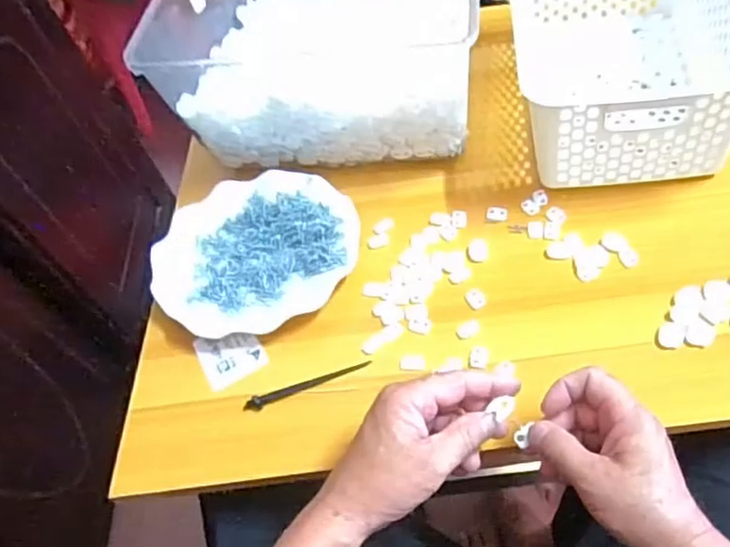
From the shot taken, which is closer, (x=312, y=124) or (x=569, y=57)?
(x=312, y=124)

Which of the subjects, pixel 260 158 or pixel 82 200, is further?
pixel 82 200

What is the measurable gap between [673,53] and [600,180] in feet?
0.74

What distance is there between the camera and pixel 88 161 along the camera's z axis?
1.08 metres

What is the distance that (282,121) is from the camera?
63.2 centimetres

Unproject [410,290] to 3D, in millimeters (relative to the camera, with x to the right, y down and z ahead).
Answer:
(43, 16, 560)

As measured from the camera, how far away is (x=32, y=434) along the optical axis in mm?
896

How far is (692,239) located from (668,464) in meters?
0.24

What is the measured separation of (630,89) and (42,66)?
2.755ft

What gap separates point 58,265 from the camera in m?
0.96

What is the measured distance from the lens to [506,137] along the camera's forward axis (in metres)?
0.66

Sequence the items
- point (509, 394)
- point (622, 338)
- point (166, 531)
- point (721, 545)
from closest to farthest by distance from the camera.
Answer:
1. point (721, 545)
2. point (509, 394)
3. point (622, 338)
4. point (166, 531)

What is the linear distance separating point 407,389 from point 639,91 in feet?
1.49

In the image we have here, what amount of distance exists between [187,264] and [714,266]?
1.547 ft

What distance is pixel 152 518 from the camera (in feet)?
3.18

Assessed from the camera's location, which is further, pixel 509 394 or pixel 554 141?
pixel 554 141

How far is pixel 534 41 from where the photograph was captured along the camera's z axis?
72.9 centimetres

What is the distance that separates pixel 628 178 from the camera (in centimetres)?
56.4

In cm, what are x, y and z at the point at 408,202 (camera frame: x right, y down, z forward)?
(4.6, -6.8, 62.9)

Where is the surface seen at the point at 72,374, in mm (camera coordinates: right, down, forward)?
(-396, 147, 957)

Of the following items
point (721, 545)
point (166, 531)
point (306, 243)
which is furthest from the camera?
point (166, 531)

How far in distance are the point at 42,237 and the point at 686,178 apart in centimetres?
82.4

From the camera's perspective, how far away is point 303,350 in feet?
1.79
